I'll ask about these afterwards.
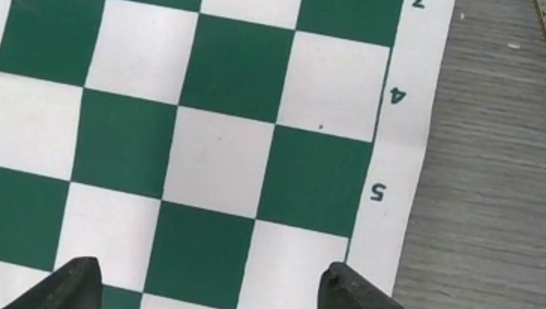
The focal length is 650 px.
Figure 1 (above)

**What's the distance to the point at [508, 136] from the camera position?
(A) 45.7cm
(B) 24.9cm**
B

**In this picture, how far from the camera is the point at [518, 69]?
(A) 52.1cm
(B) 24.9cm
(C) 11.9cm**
B

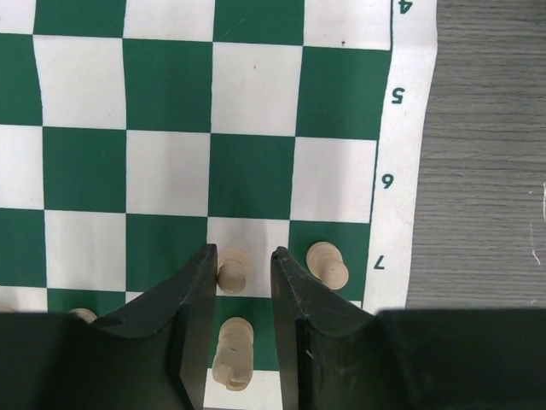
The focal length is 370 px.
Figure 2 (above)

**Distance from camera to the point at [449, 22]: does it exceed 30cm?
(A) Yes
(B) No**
B

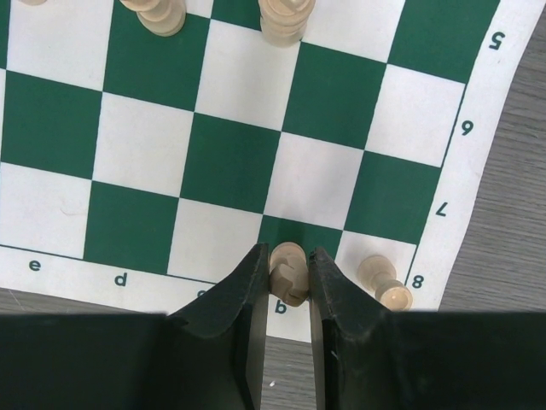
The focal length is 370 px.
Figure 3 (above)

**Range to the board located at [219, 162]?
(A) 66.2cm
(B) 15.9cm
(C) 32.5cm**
B

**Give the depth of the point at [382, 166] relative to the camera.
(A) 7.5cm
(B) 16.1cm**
B

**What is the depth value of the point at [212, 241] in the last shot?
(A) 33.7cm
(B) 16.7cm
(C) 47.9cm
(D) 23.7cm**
B

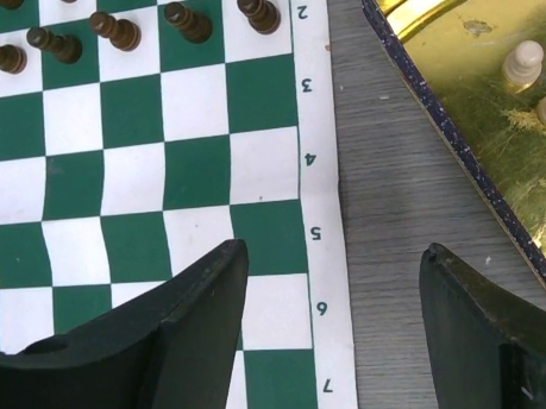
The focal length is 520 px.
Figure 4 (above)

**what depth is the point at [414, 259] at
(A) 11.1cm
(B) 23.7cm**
B

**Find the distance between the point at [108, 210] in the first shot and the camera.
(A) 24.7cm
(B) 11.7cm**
A

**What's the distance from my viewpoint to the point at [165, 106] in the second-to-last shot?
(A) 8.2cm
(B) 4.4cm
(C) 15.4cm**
C

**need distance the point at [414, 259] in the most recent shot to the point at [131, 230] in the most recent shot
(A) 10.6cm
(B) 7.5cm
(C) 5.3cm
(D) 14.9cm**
D

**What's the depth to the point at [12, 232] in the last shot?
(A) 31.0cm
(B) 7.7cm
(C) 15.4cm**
A

